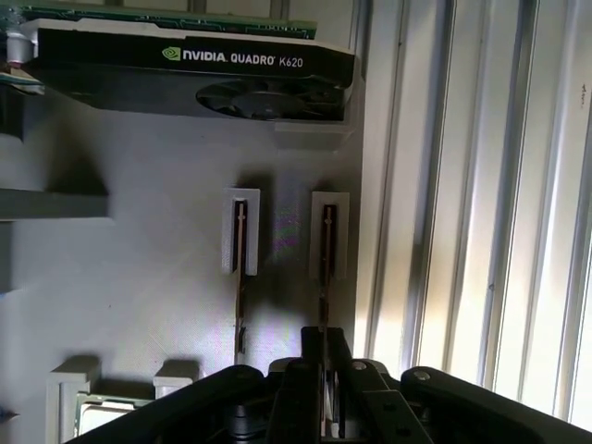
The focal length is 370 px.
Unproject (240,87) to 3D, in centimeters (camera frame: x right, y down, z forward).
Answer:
(-1.6, -4.0, 10.5)

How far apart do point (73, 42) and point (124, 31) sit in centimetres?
1.3

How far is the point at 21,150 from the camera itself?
0.164 m

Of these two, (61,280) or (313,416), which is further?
(61,280)

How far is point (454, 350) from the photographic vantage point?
179 millimetres

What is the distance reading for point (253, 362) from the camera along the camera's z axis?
172mm

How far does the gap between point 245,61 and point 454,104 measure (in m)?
0.119

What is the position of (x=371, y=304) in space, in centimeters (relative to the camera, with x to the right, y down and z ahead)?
(3.6, 3.8, 17.7)

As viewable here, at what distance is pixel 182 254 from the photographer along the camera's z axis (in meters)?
0.168

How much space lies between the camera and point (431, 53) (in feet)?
0.559

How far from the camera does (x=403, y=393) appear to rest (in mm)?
104

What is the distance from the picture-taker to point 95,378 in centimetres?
16.7

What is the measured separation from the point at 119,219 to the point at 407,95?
0.145m

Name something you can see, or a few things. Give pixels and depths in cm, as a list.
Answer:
- grey holder (177,371): 16.6 cm

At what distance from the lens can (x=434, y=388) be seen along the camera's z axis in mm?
100

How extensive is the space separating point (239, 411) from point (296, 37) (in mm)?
100

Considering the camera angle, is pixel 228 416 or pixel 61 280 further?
pixel 61 280

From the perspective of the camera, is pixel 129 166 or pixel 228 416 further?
pixel 129 166
